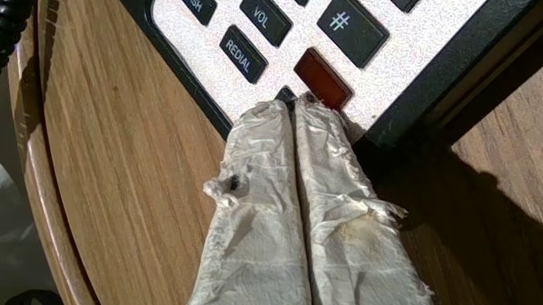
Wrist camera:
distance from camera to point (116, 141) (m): 0.223
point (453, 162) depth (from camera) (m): 0.141
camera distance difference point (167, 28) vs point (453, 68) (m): 0.052
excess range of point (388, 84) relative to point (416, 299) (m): 0.030
